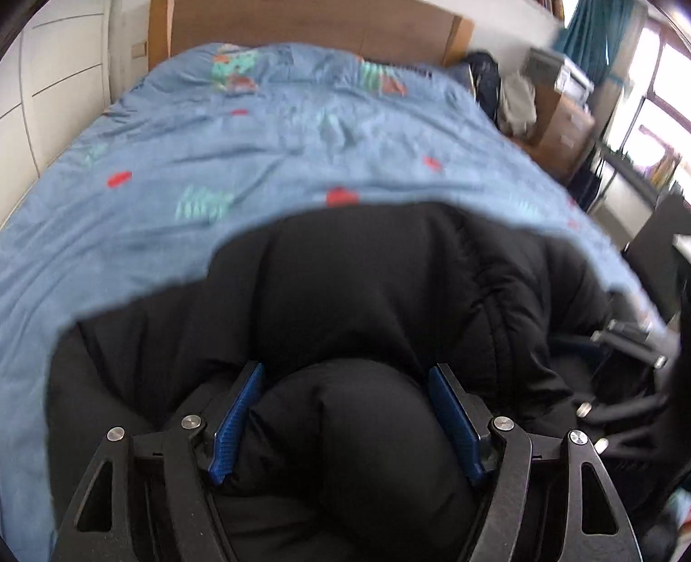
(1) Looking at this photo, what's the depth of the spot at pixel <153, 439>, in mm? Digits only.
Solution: 60
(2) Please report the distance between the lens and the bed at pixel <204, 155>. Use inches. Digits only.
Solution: 13.4
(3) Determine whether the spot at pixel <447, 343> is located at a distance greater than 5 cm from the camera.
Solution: Yes.
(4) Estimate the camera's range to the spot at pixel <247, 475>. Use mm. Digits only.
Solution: 64
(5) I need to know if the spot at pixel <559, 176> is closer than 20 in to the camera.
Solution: No.
